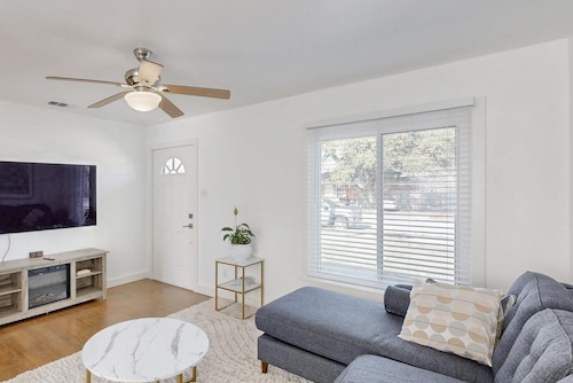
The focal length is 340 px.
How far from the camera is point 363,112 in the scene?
3152 millimetres

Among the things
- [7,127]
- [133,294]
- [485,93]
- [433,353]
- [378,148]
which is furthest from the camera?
[133,294]

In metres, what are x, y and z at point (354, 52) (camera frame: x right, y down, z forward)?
(0.50, -1.03, 2.50)

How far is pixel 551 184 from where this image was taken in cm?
238

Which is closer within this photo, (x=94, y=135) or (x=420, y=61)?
(x=420, y=61)

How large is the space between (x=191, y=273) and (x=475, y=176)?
11.8 ft

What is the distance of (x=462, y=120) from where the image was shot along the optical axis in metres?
2.69

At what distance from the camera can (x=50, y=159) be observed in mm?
4016

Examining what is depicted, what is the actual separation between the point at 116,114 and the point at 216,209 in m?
1.78

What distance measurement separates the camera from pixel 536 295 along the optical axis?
5.53ft

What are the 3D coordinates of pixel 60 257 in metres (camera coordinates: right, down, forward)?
(-2.65, 0.77, 3.84)

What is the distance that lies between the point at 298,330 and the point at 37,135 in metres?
3.80

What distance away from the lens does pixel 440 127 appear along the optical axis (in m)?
2.78

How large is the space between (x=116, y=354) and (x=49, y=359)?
4.30ft

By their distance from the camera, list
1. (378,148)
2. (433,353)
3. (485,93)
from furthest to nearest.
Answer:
(378,148) > (485,93) > (433,353)

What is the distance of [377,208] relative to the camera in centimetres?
311

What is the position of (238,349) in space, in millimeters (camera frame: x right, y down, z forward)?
(-414, 1355, 2881)

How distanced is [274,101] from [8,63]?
2368 mm

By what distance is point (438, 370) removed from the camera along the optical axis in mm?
1817

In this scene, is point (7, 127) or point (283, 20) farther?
point (7, 127)

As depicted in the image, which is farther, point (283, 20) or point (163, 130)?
point (163, 130)

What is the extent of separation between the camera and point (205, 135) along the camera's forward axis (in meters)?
4.38

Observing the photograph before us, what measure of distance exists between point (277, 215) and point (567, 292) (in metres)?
2.54
